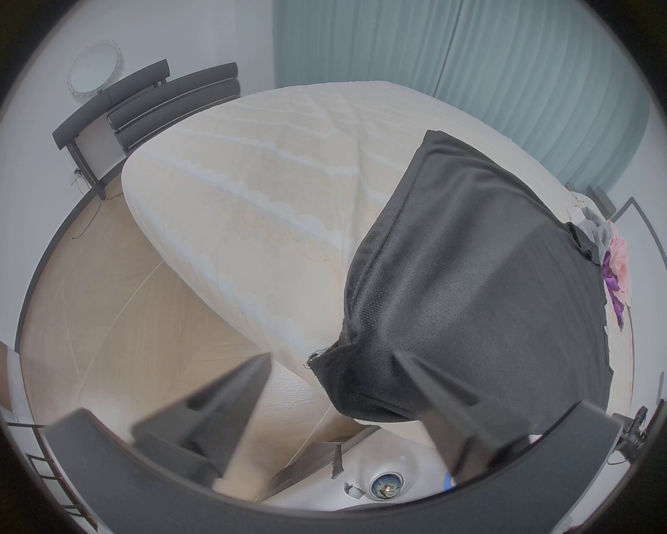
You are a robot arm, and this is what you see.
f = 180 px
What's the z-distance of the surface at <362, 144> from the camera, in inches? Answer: Roughly 9 in
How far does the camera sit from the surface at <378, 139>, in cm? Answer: Roughly 24 cm
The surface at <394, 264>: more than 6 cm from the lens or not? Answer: Yes
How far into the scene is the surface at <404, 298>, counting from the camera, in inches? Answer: Roughly 5 in
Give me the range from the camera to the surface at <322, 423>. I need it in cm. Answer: Roughly 39 cm
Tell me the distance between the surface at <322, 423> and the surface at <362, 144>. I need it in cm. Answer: Roughly 62 cm
